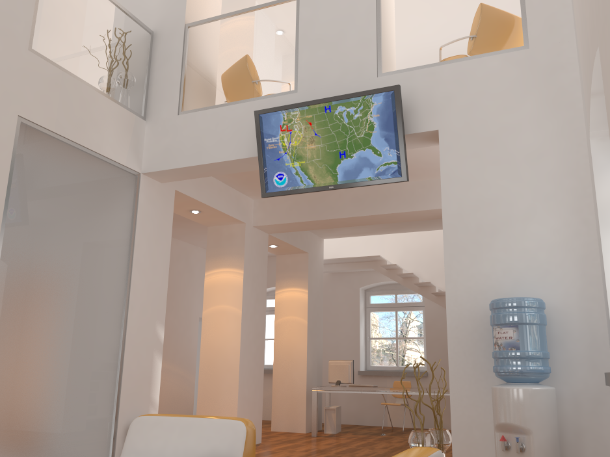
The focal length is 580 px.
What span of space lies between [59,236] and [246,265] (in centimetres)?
328

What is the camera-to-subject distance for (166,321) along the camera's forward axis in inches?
416

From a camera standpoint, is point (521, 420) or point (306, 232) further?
point (306, 232)

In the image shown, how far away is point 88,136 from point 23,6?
1.21 meters

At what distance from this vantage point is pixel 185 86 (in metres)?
6.21

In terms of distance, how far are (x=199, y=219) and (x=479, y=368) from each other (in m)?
4.73

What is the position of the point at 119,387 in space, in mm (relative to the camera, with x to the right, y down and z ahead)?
(-1797, 1536, 5608)

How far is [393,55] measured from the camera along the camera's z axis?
5.27 meters

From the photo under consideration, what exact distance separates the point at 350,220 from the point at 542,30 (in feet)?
12.4

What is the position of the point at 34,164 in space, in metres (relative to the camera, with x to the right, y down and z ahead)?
(-2.29, -0.55, 4.91)

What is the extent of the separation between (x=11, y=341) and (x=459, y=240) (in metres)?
3.64

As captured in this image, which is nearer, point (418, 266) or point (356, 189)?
point (356, 189)

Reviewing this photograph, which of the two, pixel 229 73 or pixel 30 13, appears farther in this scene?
pixel 229 73

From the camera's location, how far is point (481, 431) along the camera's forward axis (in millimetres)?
4233

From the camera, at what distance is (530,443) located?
12.1ft

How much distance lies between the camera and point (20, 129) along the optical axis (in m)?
4.81

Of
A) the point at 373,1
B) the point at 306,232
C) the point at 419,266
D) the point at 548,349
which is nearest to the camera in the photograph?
the point at 548,349

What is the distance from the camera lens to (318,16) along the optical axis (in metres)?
5.68

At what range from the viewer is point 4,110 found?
4661mm

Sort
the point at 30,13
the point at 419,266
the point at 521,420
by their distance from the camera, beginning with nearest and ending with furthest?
the point at 521,420 → the point at 30,13 → the point at 419,266

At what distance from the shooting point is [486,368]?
4.32 metres

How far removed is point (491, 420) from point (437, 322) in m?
6.72

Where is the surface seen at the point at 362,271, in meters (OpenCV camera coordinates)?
(1.17, 0.87, 11.68)
